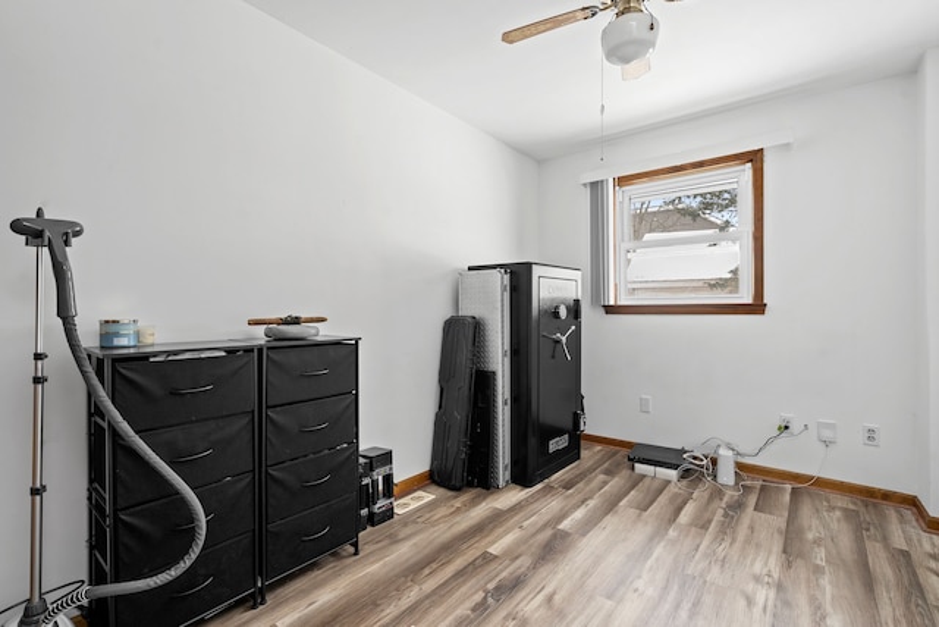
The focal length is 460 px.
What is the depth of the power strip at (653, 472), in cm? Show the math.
Edge pixels: (632, 467), (679, 476)
Physical span ~ 31.7 cm
Span in pixels = sqrt((679 - 632)**2 + (476 - 467)**2) = 48 px
Distance = focal length * physical span / span in pixels = 460 * 31.7 / 48 = 303.8 cm
